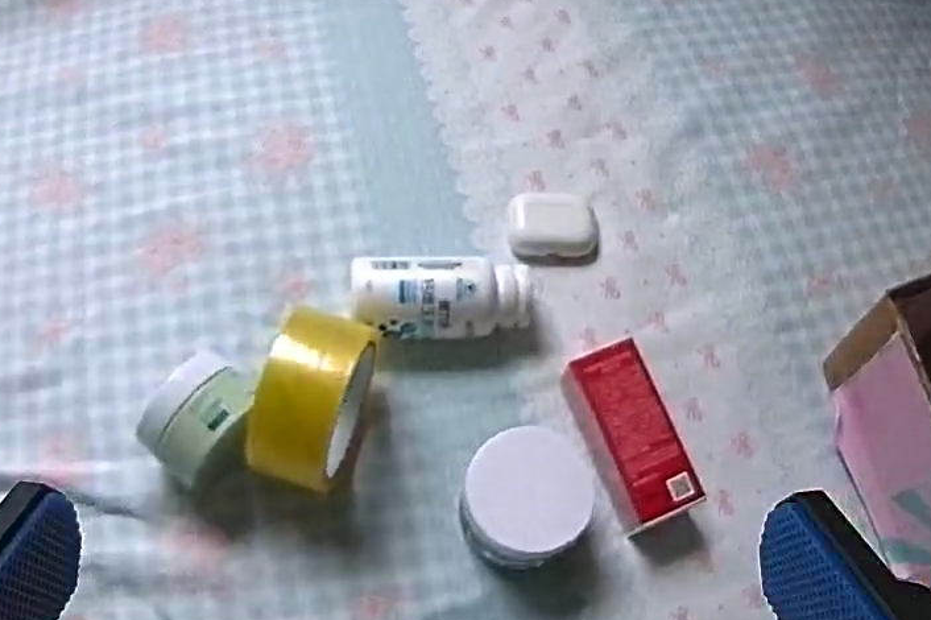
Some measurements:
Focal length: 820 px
> Pulling the yellow tape roll at (317, 380) to centre it in the picture: is the leading edge its left or right side?
right
> With sorted(objs, key=lambda o: o.x), would the yellow tape roll at (317, 380) appear after or before a detection at the image's centre column?
before
